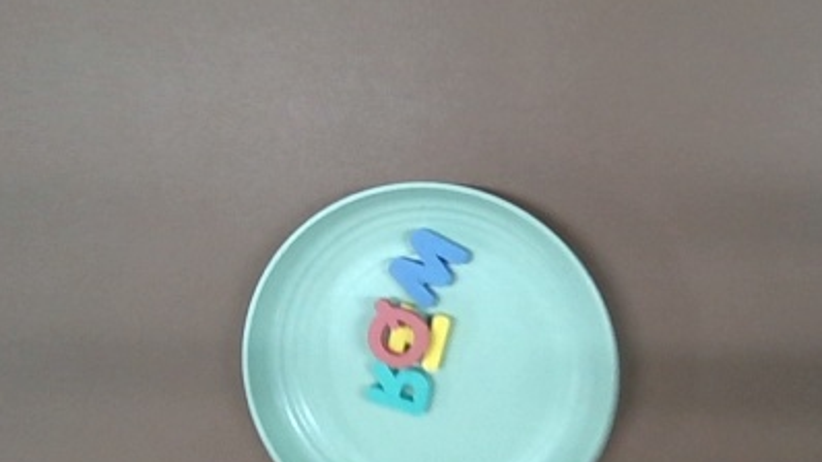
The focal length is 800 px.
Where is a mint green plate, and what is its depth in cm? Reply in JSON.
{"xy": [509, 438], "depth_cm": 44.2}
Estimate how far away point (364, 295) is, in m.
0.44
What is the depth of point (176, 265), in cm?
45.1
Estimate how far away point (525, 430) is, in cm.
43.9
